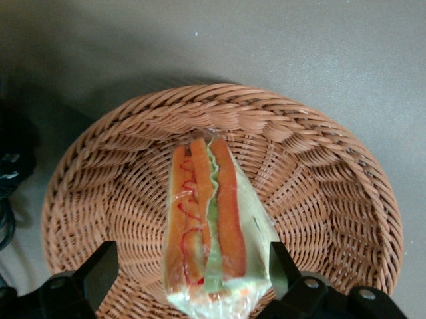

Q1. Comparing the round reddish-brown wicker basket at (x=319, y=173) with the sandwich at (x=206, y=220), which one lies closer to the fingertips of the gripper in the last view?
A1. sandwich

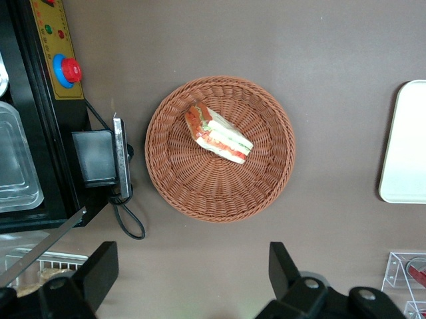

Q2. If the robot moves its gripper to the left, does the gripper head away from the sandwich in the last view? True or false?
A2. True

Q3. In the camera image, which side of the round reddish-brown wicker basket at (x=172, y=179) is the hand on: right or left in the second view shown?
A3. right

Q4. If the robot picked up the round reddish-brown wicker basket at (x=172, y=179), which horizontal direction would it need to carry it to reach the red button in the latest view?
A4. left

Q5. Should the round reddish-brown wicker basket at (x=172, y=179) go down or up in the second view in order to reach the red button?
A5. up

